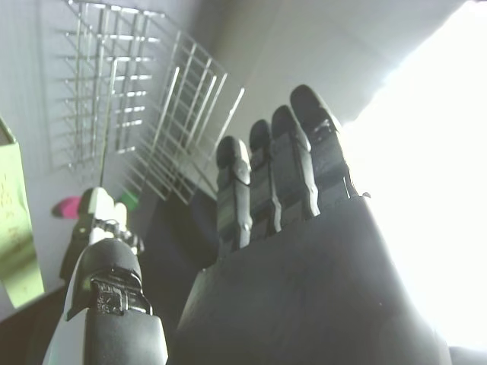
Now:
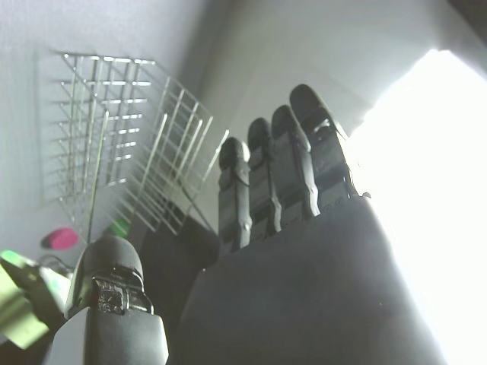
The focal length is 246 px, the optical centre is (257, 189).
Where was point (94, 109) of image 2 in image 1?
[102, 62]
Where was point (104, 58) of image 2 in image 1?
[111, 7]
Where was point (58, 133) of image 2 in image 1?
[65, 92]
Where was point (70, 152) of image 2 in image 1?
[77, 113]
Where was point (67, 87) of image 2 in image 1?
[72, 38]
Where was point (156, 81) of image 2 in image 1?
[166, 35]
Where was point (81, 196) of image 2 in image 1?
[90, 161]
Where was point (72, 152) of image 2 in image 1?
[80, 113]
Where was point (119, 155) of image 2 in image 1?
[128, 120]
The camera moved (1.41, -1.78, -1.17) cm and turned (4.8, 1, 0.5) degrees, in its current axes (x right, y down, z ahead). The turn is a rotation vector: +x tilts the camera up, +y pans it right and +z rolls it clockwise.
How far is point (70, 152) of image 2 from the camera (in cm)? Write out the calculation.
Same point in image 1: (77, 113)
Lens distortion: small
Without the rotation = (77, 113) rotated by (-4.8, -1, -0.5) degrees = (74, 136)
Shift in y = 136 - 152 = -16 px
Pixels from centre = 136 - 189 = -53 px
Depth = (focal length * move down - pixels from centre * move ahead) / shift = (246 * (-1.78) - (-53) * (-1.17)) / (-16) = (-437.88 - 62.01) / (-16) = -499.89 / (-16) = 31.2 cm
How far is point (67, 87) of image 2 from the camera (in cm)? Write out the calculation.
Same point in image 1: (72, 38)
Lens distortion: small
Without the rotation = (72, 38) rotated by (-4.8, -1, -0.5) degrees = (73, 65)
Shift in y = 65 - 87 = -22 px
Pixels from centre = 65 - 189 = -124 px
Depth = (focal length * move down - pixels from centre * move ahead) / shift = (246 * (-1.78) - (-124) * (-1.17)) / (-22) = (-437.88 - 145.08) / (-22) = -582.96 / (-22) = 26.5 cm
